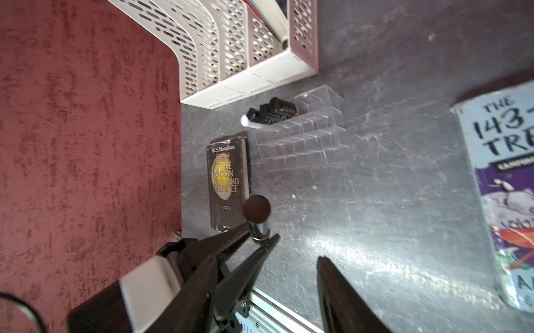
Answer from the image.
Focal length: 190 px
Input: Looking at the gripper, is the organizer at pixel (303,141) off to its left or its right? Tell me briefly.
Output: From what I can see, right.
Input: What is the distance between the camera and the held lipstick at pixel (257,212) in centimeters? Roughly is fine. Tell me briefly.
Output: Roughly 13 cm.
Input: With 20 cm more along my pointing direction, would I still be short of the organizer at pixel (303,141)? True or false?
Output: true
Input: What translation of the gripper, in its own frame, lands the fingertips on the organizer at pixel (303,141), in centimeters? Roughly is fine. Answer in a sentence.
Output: The gripper should go 7 cm right, 3 cm down and 26 cm forward.
